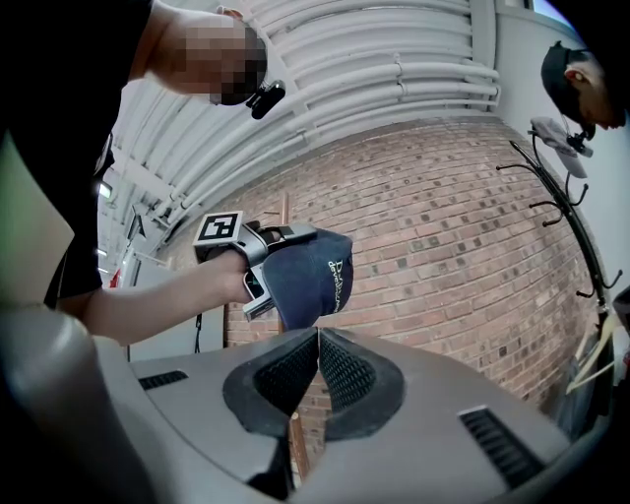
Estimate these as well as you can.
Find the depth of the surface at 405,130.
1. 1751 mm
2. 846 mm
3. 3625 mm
2. 846 mm
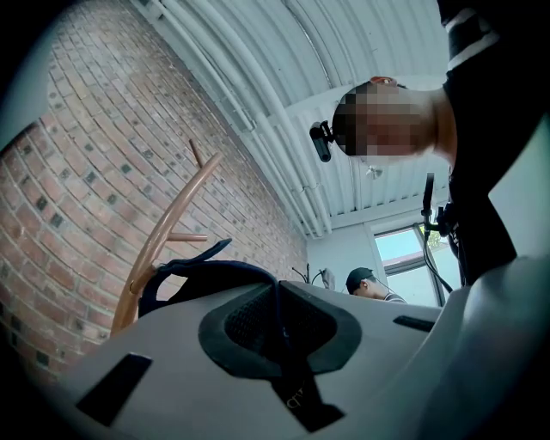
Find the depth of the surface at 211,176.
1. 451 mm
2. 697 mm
2. 697 mm
